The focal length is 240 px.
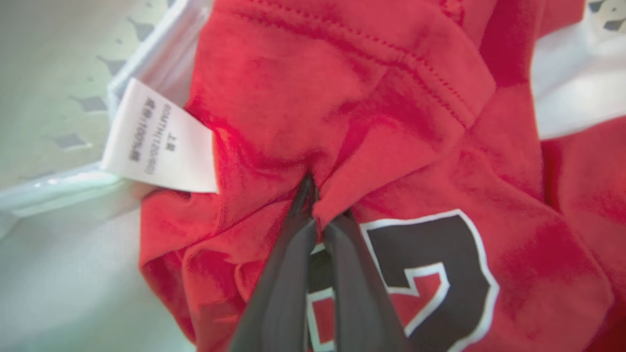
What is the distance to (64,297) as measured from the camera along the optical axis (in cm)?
9.3

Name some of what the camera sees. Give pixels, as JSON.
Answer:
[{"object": "black numeral", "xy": [464, 274]}]

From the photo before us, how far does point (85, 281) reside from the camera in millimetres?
98

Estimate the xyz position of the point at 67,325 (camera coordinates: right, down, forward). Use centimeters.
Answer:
(-10.8, 6.2, 9.4)

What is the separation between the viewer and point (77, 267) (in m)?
0.096

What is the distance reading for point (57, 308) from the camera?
91 millimetres

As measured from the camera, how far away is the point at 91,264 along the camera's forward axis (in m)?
0.099

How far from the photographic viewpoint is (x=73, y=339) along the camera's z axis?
0.096m

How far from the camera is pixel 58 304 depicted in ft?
0.300

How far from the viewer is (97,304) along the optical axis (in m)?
0.103
